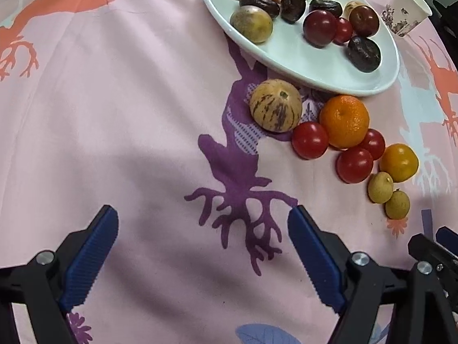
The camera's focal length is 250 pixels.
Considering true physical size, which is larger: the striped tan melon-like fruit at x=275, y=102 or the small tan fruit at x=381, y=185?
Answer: The striped tan melon-like fruit.
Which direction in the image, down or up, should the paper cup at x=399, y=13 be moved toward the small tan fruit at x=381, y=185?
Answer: Down.
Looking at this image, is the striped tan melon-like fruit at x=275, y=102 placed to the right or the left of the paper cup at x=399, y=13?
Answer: Left.
